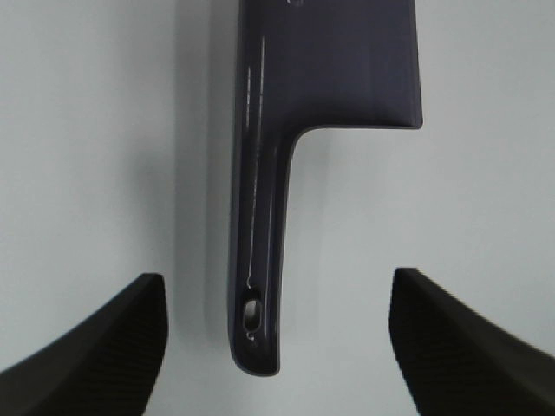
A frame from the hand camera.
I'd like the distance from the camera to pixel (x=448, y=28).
0.221 meters

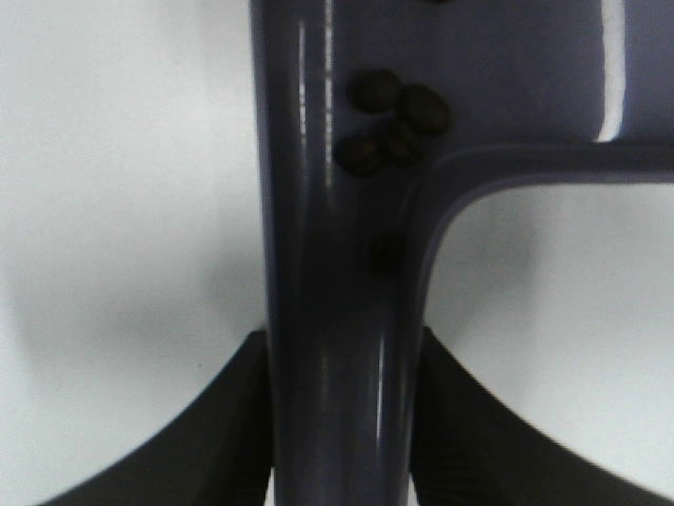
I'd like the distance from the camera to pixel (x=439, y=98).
0.099 meters

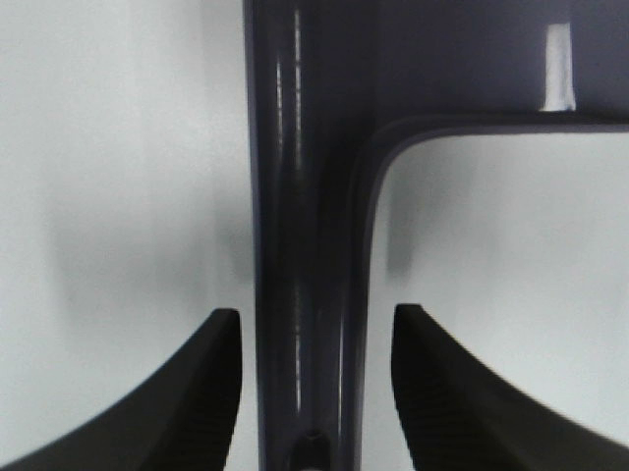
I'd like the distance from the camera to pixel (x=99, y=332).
0.133 meters

